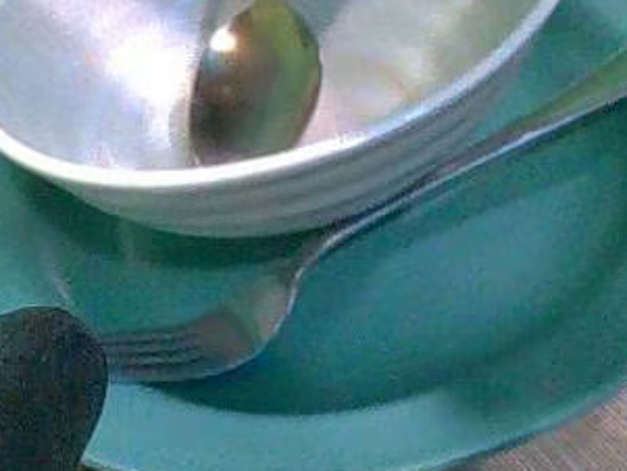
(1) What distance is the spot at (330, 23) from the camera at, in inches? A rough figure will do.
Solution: Depth: 10in.
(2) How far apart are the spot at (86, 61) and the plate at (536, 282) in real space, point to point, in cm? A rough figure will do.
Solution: Roughly 14cm in a straight line.
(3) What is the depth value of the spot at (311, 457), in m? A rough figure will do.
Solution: About 0.16m from the camera.
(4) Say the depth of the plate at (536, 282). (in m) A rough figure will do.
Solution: Around 0.19m.
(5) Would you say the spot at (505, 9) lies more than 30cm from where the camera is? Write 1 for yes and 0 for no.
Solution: 0
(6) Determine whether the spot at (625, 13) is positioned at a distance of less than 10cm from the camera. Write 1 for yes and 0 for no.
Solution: 0
